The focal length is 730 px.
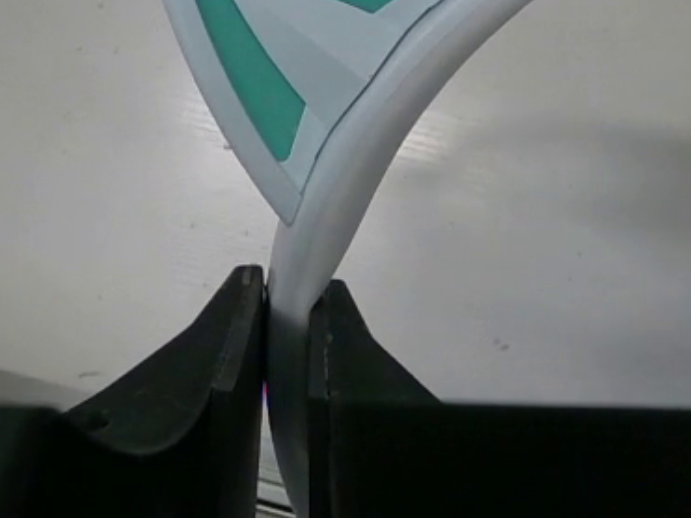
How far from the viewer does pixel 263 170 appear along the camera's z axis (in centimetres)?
12.6

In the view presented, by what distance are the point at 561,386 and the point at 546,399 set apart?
0.035 ft

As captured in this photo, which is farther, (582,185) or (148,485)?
(582,185)

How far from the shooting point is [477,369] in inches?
16.23

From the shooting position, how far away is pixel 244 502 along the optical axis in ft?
0.371

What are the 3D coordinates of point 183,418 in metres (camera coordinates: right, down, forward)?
(-0.017, 0.017, 0.077)

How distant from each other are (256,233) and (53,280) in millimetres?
130

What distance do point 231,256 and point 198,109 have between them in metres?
0.088

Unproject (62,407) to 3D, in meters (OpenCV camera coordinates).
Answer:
(-0.173, 0.090, 0.448)

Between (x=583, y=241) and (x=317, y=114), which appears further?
(x=583, y=241)

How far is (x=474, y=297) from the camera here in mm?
410

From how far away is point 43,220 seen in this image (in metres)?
0.437

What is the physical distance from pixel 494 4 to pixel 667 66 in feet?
1.034

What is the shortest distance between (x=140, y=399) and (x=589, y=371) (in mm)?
360

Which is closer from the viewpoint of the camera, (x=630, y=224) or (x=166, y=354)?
(x=166, y=354)

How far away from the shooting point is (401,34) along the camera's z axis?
0.119 m

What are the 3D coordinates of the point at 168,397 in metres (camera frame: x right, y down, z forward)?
(-0.020, 0.016, 0.084)

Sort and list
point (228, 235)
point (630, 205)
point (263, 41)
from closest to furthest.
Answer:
point (263, 41) → point (630, 205) → point (228, 235)

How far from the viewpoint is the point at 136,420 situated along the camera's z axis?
0.248 ft

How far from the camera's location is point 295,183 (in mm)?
126

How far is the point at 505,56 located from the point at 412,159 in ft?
0.248

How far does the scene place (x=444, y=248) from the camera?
0.410 meters

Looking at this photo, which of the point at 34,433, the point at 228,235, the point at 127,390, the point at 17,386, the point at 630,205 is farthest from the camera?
the point at 17,386
